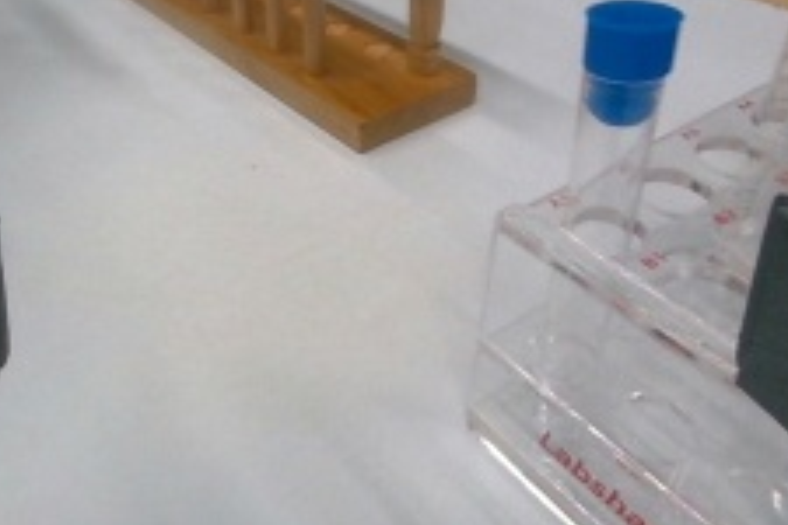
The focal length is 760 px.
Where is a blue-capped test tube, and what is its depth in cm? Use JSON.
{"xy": [632, 26], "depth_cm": 13.1}
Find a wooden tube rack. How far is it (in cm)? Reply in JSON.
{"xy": [369, 82], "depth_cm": 33.1}
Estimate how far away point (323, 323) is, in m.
0.236
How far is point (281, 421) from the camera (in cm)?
20.6
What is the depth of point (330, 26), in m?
0.382
